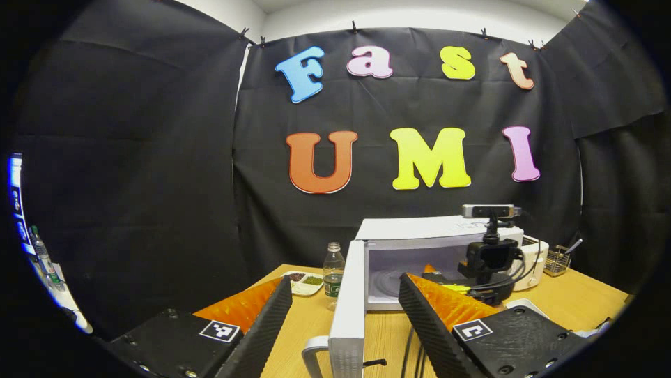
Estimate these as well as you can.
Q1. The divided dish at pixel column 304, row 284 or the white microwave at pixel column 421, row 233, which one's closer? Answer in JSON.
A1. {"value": "white microwave"}

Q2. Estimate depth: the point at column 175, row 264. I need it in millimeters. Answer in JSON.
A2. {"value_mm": 634}

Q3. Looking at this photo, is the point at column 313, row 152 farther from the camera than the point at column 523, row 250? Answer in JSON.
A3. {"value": true}

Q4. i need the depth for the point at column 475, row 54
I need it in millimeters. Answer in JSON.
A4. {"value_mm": 798}

